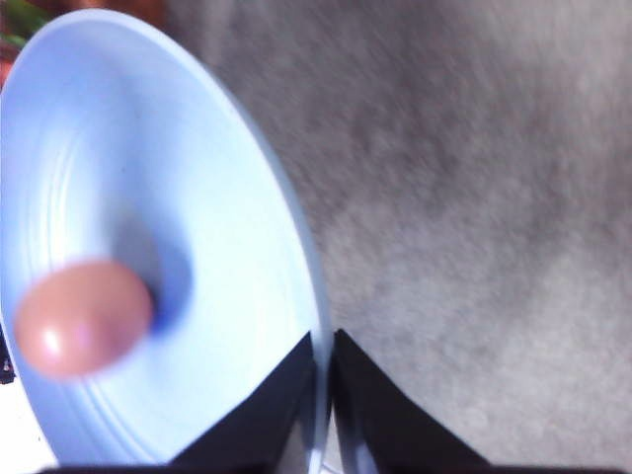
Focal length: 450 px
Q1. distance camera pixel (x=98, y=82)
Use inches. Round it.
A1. 6

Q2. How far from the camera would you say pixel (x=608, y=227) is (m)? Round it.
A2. 0.15

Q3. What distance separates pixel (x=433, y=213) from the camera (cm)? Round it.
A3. 18

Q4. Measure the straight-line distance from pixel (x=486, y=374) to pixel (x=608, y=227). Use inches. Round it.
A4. 3

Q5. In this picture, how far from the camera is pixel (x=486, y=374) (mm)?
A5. 176

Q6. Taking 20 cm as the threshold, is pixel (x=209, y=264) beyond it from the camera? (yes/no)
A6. no

